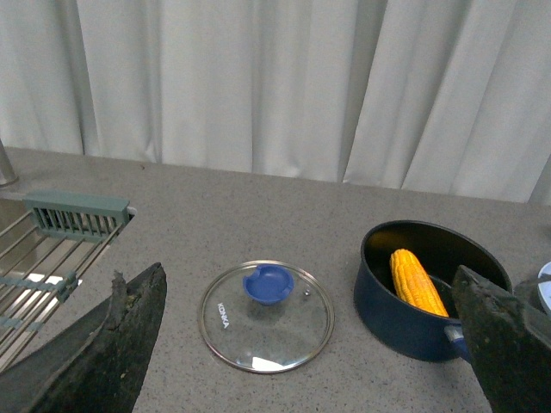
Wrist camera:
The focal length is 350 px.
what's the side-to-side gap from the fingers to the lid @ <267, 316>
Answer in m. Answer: 0.020 m left
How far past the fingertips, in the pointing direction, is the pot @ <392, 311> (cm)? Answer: 19.1 cm
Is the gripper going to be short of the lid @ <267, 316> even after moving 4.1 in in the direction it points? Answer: Yes
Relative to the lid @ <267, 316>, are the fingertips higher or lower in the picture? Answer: Higher
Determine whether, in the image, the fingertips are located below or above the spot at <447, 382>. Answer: Above
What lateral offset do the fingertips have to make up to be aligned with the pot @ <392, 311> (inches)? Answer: 4.7 in right
